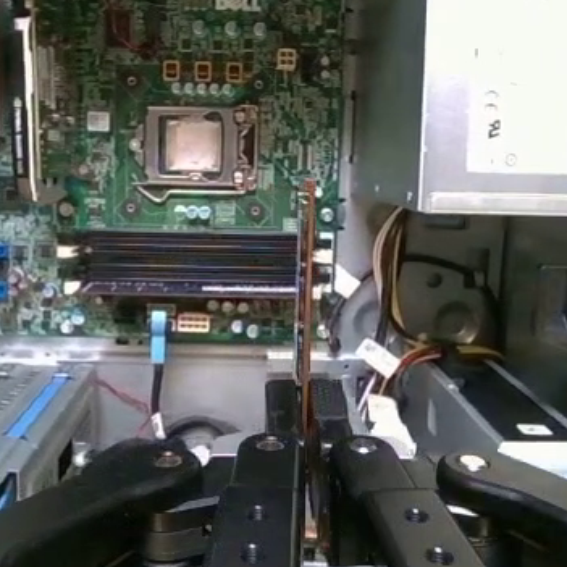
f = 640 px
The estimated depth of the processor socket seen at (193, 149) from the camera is 15 inches.
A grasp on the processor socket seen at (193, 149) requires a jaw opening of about 2 inches.
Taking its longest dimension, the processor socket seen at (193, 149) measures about 3 inches.
